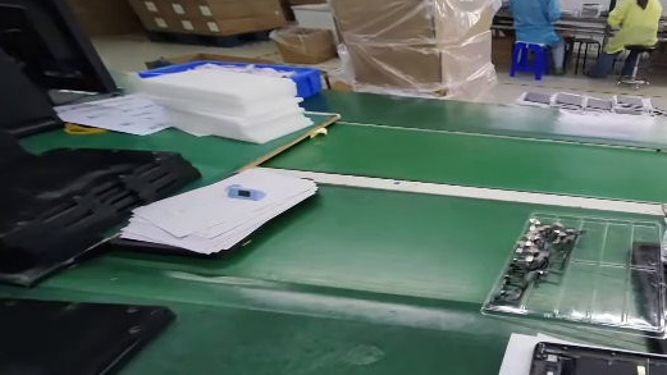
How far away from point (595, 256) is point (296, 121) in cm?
82.6

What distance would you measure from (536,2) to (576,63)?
145.5 cm

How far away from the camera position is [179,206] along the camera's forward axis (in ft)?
2.75

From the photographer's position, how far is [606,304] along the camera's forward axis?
40.7 centimetres

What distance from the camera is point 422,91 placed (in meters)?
1.36

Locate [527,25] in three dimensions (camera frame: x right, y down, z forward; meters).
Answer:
(1.593, -1.992, 3.347)

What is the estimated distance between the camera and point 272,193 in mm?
821

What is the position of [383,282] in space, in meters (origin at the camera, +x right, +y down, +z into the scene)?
(0.061, 0.172, 0.582)

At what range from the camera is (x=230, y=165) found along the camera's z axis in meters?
0.98

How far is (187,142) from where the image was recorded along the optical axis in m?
1.11

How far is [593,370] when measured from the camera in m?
0.30

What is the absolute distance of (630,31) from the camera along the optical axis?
2929 millimetres

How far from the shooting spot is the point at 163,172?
888mm

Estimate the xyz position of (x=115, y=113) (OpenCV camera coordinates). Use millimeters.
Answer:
(-470, -240, 1360)

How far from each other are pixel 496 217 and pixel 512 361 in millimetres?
366
